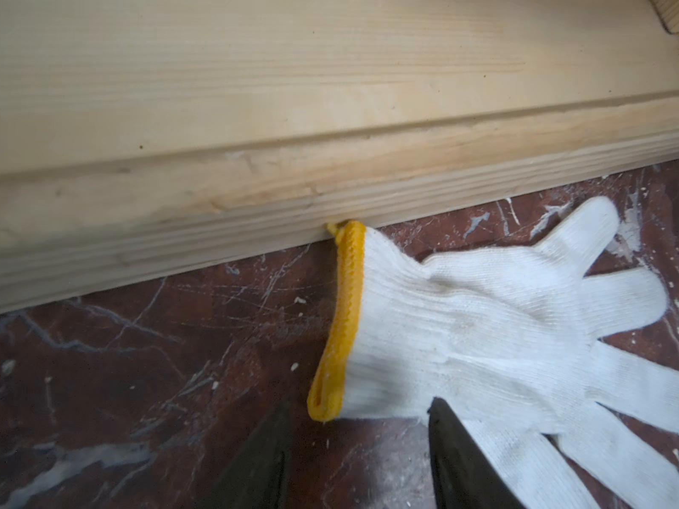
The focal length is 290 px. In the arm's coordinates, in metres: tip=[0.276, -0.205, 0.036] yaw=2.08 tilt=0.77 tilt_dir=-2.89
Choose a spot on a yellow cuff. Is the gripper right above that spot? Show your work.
Yellow cuff: at (325, 400)
Spot straight below the gripper: (352, 407)
Offset right in the image ~ -0.010 m
Offset up in the image ~ 0.002 m
Image right, in the arm's axes = (cos(yaw), sin(yaw)) = (cos(2.08), sin(2.08)) = (-0.487, 0.873)
Image up, in the arm's axes = (-sin(yaw), cos(yaw)) = (-0.873, -0.487)
Move = offset right * image right + offset up * image up = -0.010 * (-0.487, 0.873) + 0.002 * (-0.873, -0.487) = (0.003, -0.010) m
Target = tip + move = (0.276, -0.205) + (0.003, -0.010) = (0.279, -0.215) m
Length of the move = sqrt(0.003**2 + (-0.010)**2) = 0.010 m
Lined up (within 0.02 m)? 0.010 < 0.02, so yes
